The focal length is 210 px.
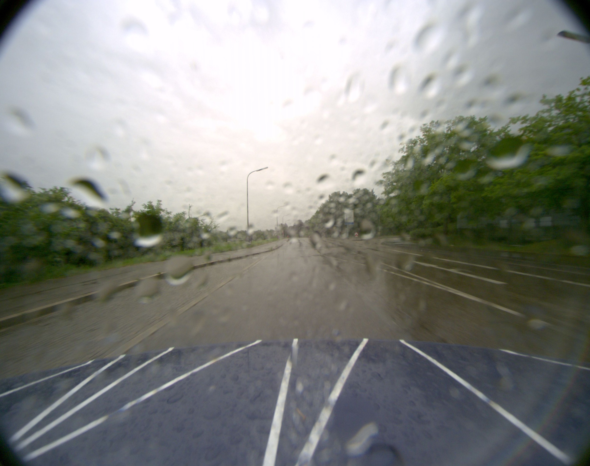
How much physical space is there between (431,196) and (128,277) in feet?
70.8

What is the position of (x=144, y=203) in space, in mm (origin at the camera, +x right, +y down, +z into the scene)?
(-17647, -3667, 24080)

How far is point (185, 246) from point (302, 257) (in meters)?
12.2

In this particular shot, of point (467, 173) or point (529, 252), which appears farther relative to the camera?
point (467, 173)

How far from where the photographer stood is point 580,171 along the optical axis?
9.74 metres

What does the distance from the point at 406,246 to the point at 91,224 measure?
22499 millimetres

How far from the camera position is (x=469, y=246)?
50.0 feet

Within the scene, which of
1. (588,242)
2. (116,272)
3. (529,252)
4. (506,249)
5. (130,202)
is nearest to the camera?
(116,272)

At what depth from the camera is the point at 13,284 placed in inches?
270

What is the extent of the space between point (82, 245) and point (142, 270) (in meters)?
5.94

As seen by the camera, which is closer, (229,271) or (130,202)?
(229,271)

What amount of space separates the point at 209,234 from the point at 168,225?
4538mm

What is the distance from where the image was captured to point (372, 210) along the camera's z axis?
218 ft

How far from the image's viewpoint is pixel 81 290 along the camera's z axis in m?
6.34

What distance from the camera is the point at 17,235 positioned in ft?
22.3

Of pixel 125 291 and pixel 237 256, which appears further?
pixel 237 256

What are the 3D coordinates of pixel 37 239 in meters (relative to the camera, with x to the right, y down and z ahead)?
(-9.61, 0.15, 7.71)

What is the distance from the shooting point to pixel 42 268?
8.80 m

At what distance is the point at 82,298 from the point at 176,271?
3851 mm

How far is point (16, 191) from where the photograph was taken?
270 inches

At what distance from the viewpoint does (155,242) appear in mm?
16472

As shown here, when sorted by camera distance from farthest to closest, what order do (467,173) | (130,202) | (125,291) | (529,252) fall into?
(467,173)
(130,202)
(529,252)
(125,291)

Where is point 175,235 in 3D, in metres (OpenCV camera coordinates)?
(-10.65, 0.01, 18.29)
